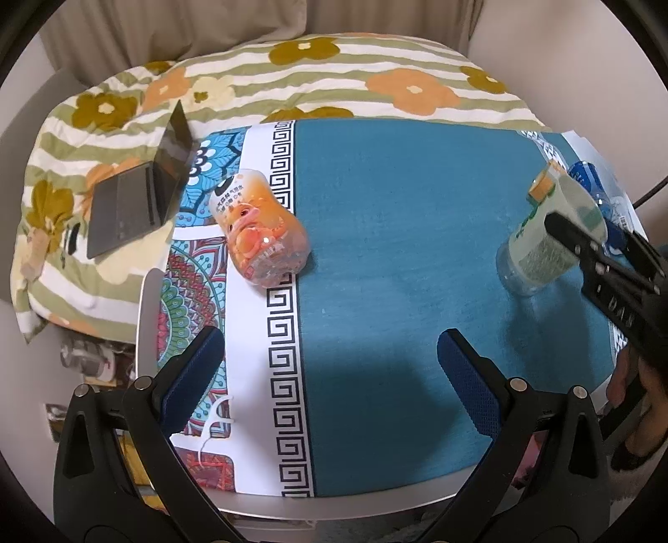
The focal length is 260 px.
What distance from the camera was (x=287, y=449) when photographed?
0.16m

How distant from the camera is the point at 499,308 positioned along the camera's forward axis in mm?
202

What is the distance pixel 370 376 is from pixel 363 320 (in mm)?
46

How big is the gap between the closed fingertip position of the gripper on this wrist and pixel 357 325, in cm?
7.5

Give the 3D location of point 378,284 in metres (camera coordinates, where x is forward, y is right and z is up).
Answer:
(0.213, 0.040, -0.023)

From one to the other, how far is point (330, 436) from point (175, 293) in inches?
7.11

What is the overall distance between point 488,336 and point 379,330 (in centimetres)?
10.4

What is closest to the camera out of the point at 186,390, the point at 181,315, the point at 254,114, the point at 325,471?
the point at 186,390

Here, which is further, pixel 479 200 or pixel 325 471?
pixel 479 200

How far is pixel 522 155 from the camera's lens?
0.945 ft

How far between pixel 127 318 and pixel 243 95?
2.326ft

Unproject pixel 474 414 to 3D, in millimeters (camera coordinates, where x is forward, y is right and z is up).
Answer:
(68, 51, -56)

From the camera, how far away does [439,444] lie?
0.509 feet

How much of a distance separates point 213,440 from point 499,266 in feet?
1.00

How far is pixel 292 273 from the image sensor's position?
0.20 m

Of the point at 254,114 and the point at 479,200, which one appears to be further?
the point at 254,114

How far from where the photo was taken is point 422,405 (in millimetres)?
171

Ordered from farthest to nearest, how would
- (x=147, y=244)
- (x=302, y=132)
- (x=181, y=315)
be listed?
1. (x=147, y=244)
2. (x=302, y=132)
3. (x=181, y=315)

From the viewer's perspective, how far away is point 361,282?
0.703 ft

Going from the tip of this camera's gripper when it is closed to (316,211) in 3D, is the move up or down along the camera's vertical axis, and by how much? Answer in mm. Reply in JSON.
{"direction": "up", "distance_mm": 79}

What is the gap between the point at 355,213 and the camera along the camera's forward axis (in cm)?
24.2

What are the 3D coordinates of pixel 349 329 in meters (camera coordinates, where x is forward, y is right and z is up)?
(0.199, 0.015, -0.057)

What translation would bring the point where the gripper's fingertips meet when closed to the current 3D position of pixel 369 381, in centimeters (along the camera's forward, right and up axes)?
(5.1, 3.0, -6.2)

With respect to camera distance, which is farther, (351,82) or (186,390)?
(351,82)

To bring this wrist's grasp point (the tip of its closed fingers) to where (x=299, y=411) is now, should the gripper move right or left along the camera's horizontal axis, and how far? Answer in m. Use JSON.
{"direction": "left", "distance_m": 0.024}

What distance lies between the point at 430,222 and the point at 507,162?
18.4 centimetres

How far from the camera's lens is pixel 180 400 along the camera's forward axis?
2.53 inches
